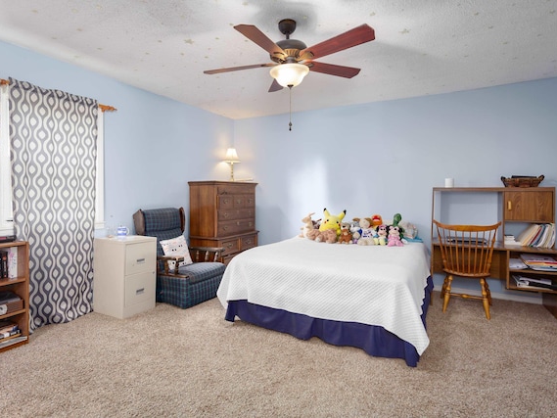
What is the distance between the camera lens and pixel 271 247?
356 cm

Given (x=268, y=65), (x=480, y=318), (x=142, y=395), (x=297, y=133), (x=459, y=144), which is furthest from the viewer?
(x=297, y=133)

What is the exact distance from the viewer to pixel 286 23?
245cm

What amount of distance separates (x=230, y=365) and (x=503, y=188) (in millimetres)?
3369

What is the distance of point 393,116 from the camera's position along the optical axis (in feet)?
15.1

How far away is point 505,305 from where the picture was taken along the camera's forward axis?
381cm

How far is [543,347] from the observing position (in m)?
2.75

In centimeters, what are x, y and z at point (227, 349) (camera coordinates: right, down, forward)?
(-41, 113, 265)

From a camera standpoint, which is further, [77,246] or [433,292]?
[433,292]

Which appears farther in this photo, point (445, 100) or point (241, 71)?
point (445, 100)

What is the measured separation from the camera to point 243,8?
2326 mm

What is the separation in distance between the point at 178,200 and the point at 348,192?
248 centimetres

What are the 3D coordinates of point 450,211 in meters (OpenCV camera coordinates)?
(2.21, 0.04, 4.31)

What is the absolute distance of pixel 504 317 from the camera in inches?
135

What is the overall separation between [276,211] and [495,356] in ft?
11.6

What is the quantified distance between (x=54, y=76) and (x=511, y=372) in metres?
4.64

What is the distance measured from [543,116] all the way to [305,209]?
314 centimetres

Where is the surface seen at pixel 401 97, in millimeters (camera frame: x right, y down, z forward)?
(1659, -1504, 4503)

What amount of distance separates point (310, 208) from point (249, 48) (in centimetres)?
277

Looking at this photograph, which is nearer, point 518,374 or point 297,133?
point 518,374

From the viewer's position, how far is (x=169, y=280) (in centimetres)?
368

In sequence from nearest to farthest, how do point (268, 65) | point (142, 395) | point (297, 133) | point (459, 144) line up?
point (142, 395) → point (268, 65) → point (459, 144) → point (297, 133)

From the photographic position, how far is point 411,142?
4.52 m
